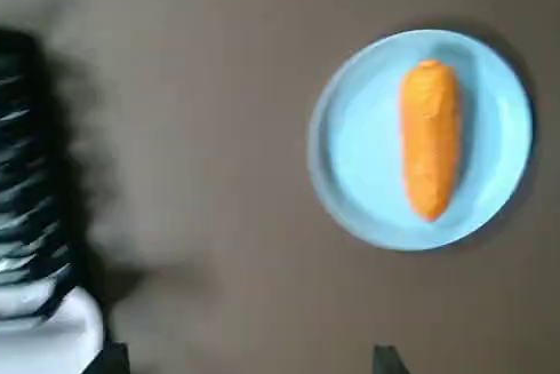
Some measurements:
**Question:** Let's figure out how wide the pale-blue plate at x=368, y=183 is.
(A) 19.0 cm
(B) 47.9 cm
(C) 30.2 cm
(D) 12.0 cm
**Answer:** (A)

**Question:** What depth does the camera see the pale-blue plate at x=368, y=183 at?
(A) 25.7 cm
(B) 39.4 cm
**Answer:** (B)

